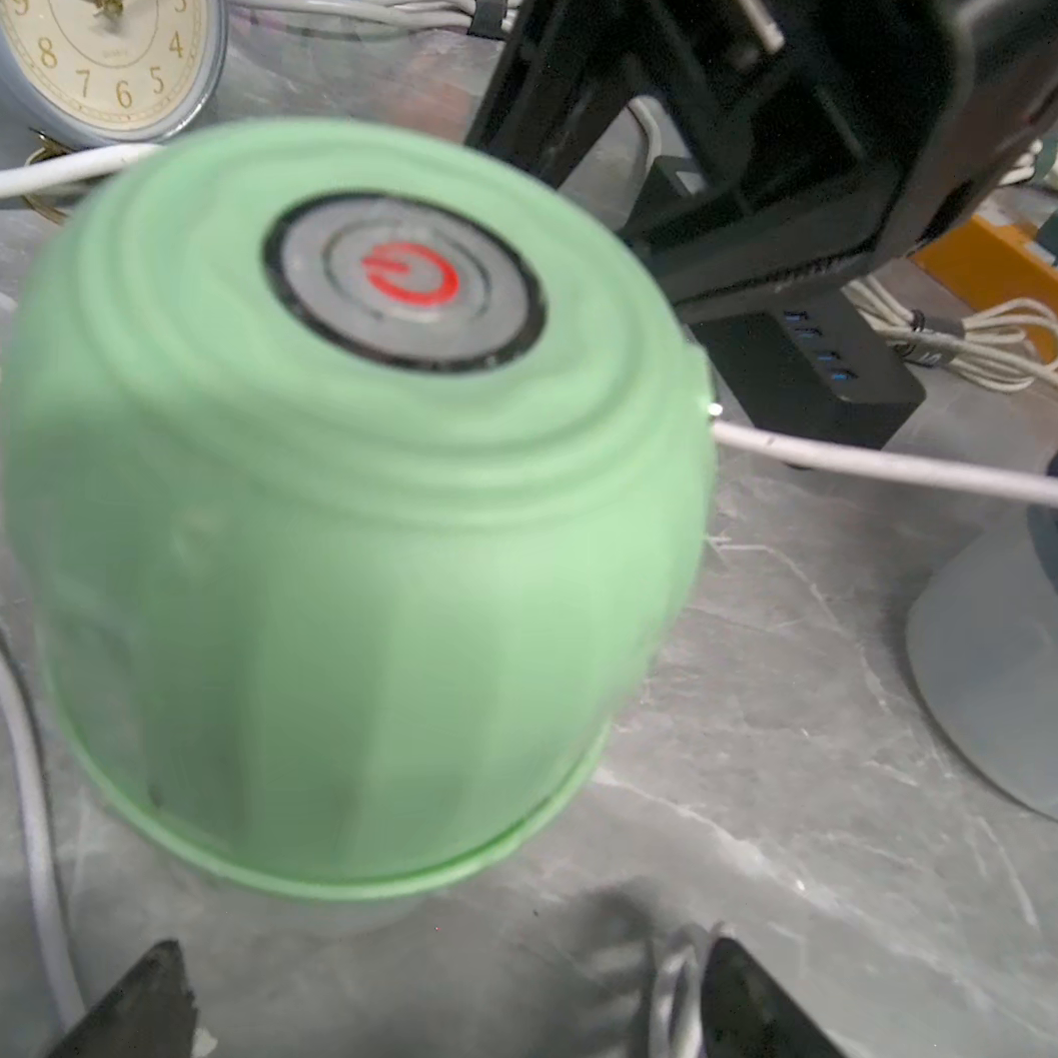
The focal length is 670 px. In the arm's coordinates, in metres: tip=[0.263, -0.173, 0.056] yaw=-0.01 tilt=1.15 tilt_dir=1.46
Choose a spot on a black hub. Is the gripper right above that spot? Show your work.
Black hub: pixel (810, 371)
Going straight down, the gripper lands at: (407, 1024)
Error right in the picture ~ 0.133 m
Error up in the picture ~ 0.188 m
Picture right, in the arm's axes = (cos(yaw), sin(yaw)) = (cos(-0.01), sin(-0.01)) = (1.000, -0.010)
Picture up, in the arm's axes = (-sin(yaw), cos(yaw)) = (0.010, 1.000)
Move = error right * picture right + error up * picture up = 0.133 * (1.000, -0.010) + 0.188 * (0.010, 1.000) = (0.135, 0.187) m
Target = tip + move = (0.263, -0.173) + (0.135, 0.187) = (0.398, 0.014) m
Length of the move = sqrt(0.135**2 + 0.187**2) = 0.231 m
Lined up (within 0.02 m)? 0.231 >= 0.02, so no
